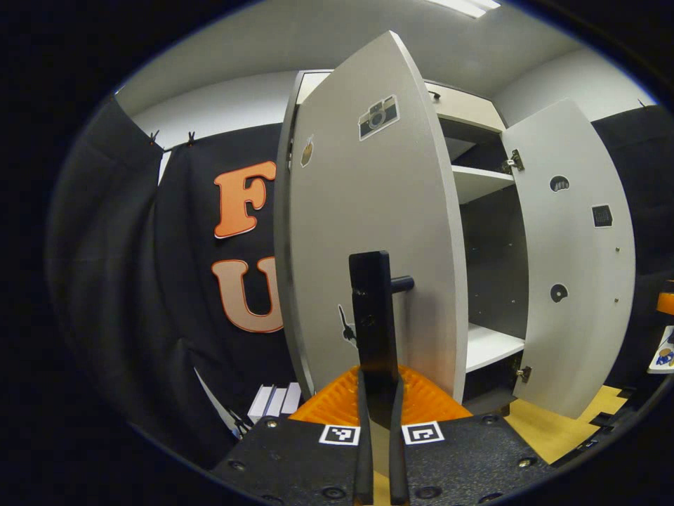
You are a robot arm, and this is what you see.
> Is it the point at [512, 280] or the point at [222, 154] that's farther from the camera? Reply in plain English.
The point at [222, 154] is further away.
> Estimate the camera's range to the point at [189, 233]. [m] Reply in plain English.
Estimated at 0.214 metres.
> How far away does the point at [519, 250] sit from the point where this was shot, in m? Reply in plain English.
Around 0.115 metres.
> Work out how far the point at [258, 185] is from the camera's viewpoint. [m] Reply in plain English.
I'd say 0.226 metres.
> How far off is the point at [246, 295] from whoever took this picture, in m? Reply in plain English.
Depth: 0.219 metres.
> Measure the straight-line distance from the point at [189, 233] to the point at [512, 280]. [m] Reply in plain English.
I'd say 0.311 metres.
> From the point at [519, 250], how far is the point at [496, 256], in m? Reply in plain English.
approx 0.026 metres
